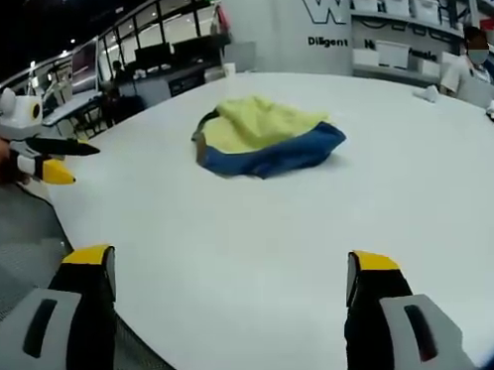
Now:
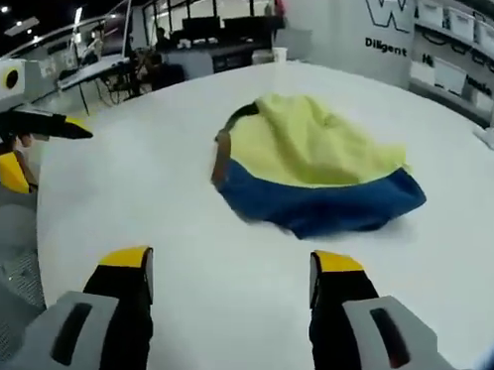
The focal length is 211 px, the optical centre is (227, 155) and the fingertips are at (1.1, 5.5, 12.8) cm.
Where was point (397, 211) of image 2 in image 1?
[327, 150]
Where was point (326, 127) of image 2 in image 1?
[268, 111]
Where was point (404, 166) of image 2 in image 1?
[325, 120]
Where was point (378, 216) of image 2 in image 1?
[310, 154]
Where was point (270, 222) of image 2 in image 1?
[241, 174]
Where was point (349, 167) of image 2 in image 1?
[286, 130]
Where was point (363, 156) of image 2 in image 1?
[295, 122]
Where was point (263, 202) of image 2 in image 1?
[234, 164]
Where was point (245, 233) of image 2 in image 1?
[224, 186]
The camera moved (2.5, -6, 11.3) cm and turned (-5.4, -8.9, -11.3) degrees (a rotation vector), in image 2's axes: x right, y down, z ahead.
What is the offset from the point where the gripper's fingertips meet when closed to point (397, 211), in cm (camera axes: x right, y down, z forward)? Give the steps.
Match in image 1: (327, 150)
Lens distortion: too large to triangulate
Depth by eye ≈ 15.6 cm
Right of the camera ≈ 17.3 cm
Down from the camera ≈ 5.7 cm
From the fingertips = (right, down, depth) - fingertips = (17.3, 5.7, 15.6) - (1.1, 5.5, 12.8) = (16.2, 0.2, 2.8) cm
If I closed now, would that point be between the fingertips? no
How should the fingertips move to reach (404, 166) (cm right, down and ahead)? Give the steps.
Match in image 1: (325, 120)
Lens distortion: too large to triangulate
Depth by eye ≈ 16.8 cm
Right of the camera ≈ 19.2 cm
Down from the camera ≈ 1.1 cm
From the fingertips = (right, down, depth) - fingertips = (19.2, 1.1, 16.8) - (1.1, 5.5, 12.8) = (18.1, -4.4, 4.0) cm
If I closed now, would that point be between the fingertips? no
